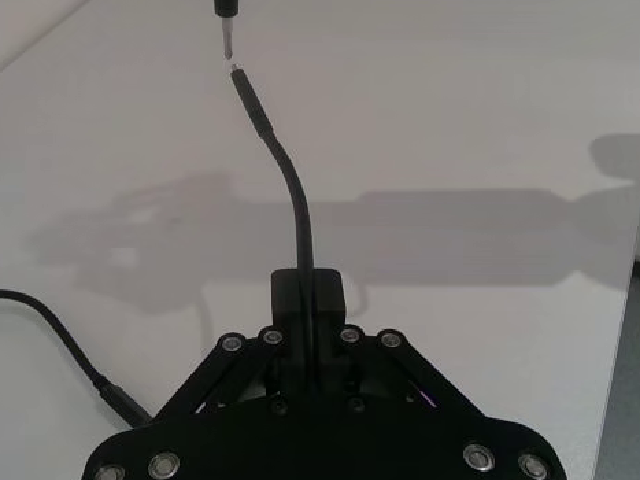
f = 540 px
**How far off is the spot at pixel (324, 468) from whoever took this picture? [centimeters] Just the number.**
9.8

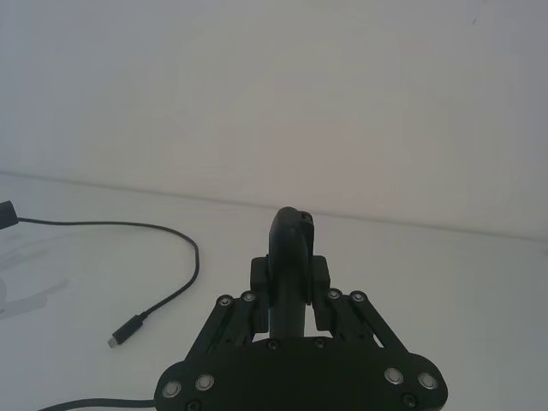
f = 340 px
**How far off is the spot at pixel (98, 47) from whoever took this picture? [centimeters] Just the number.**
50.7

